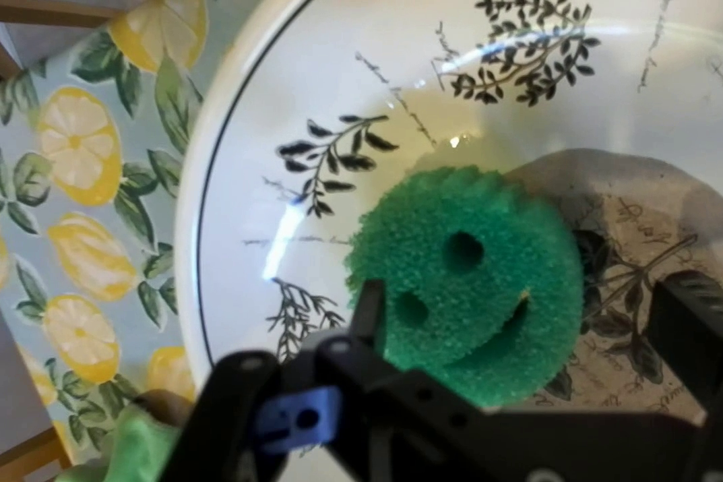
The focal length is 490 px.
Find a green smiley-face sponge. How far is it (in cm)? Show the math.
Position in the image: (460, 292)
Edge pixels: (359, 227), (579, 333)
Apparent size = √((579 - 359)² + (333 - 227)²) = 244 px
Real size ≈ 9.1 cm
Distance from the camera = focal length · real size / apparent size = 490 · 9.1 / 244 = 18.3 cm
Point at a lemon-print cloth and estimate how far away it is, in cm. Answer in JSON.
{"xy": [88, 259], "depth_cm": 34.9}
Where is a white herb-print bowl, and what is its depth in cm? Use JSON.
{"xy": [231, 212], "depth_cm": 21.4}
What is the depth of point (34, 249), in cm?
36.9
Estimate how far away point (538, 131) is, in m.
0.200
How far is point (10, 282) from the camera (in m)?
0.390
